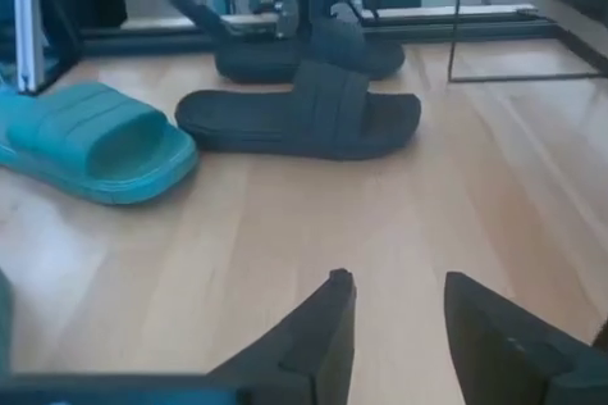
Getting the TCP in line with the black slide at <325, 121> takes 4.7 centimeters to the left and 1.7 centimeters up.
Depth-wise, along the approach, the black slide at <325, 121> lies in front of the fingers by 28.7 centimeters.
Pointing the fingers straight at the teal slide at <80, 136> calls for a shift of 23.9 centimeters to the left and 1.1 centimeters up.
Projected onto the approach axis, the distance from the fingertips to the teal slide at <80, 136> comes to 23.5 centimeters.
